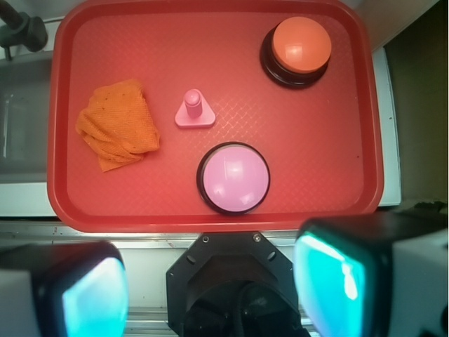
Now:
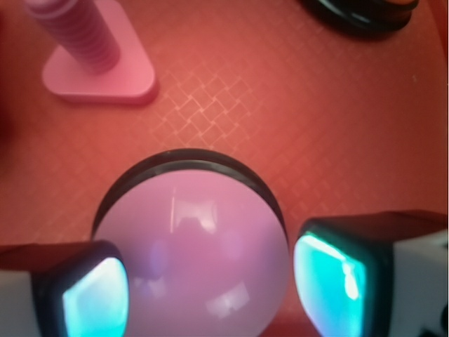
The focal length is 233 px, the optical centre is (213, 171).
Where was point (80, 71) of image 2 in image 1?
[189, 117]
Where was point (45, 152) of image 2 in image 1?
[174, 147]
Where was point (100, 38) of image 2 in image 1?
[200, 108]
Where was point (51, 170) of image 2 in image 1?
[177, 154]
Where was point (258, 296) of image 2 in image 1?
[257, 185]
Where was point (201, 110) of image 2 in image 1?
[232, 127]
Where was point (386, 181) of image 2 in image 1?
[315, 149]
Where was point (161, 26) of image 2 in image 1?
[214, 95]
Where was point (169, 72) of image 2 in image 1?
[219, 113]
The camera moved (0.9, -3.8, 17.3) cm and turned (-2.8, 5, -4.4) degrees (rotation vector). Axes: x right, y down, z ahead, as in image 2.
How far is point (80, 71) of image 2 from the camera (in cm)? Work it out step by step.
Match in image 1: (189, 117)
Lens distortion: too large to triangulate
Depth by eye: about 9.3 cm
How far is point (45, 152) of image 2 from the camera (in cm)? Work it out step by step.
Match in image 1: (174, 147)
Lens distortion: too large to triangulate
Depth by eye: about 10.4 cm
